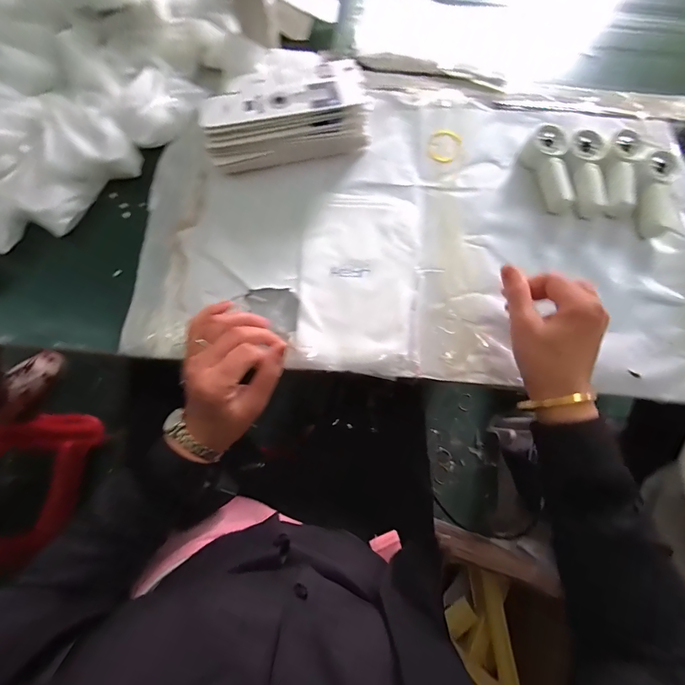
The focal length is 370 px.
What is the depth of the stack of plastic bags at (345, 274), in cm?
43.8
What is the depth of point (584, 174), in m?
0.458
